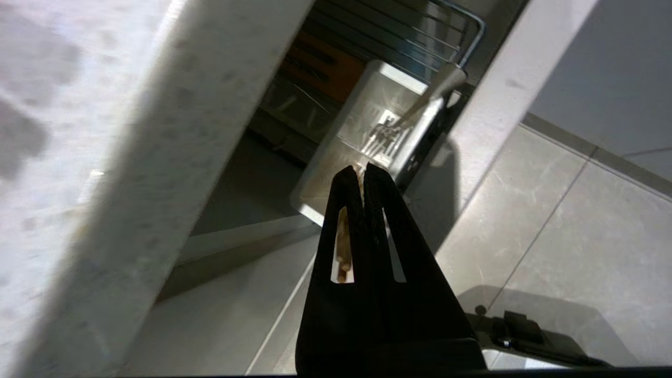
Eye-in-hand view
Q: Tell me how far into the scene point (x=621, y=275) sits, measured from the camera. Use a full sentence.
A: The distance between the lens and point (x=621, y=275) is 756 mm.
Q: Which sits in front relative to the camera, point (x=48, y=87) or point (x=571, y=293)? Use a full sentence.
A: Measured from the camera, the closer of point (x=48, y=87) and point (x=571, y=293) is point (x=48, y=87).
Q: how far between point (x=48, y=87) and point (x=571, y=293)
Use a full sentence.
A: distance from point (x=48, y=87) to point (x=571, y=293) is roughly 972 mm
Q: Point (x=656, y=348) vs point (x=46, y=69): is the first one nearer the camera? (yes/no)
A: No.
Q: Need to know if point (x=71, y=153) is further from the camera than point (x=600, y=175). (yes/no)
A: No.
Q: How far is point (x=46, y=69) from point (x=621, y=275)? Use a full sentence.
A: The real-world distance between point (x=46, y=69) and point (x=621, y=275) is approximately 1000 mm.
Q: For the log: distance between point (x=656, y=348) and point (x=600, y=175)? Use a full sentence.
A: The estimated distance from point (x=600, y=175) to point (x=656, y=348) is 394 mm.
